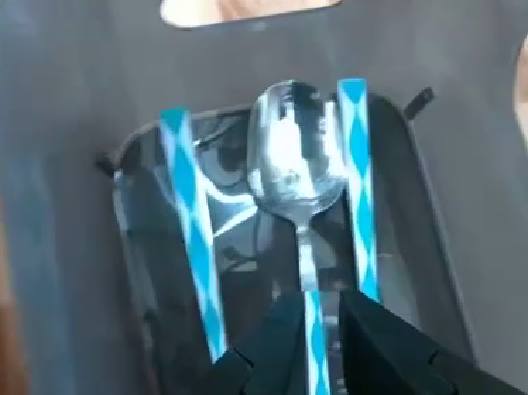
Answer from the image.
- Is the pointing axis of your fingers within 9 millimeters of the spoon at column 302, row 171?
- Nope
- Work out how far the spoon at column 302, row 171 is from the camera's viewpoint. Use millimetres.
- The distance from the camera to the spoon at column 302, row 171 comes out to 152 millimeters.
